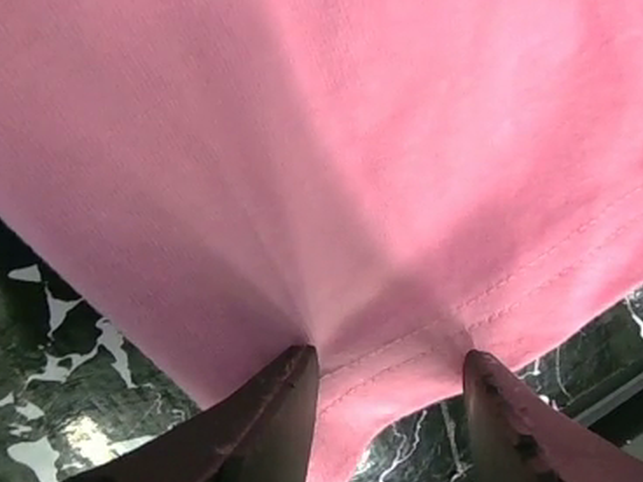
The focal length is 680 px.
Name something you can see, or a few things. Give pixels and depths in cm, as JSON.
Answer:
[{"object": "puckered pink hem", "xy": [427, 355], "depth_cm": 15.1}]

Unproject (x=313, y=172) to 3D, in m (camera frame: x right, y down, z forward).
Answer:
(-0.001, -0.012, 0.123)

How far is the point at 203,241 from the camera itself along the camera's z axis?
0.12 m

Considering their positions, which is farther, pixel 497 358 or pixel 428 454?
pixel 428 454

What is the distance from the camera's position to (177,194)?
0.12m

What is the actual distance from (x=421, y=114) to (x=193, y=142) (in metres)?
0.04

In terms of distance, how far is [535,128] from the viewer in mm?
136

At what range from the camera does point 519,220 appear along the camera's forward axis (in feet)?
0.47

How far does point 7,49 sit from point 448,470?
0.16 metres

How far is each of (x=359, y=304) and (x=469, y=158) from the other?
3.7 cm

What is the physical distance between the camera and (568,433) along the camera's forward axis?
0.09 metres

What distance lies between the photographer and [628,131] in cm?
14.1

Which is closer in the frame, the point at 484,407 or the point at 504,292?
the point at 484,407

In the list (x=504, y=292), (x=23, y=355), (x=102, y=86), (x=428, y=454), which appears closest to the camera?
(x=102, y=86)

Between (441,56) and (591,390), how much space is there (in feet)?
0.46

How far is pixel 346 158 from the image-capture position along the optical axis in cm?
12.4

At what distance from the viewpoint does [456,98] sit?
12.7 centimetres

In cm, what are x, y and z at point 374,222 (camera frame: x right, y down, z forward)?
(1.1, -0.3, 13.2)
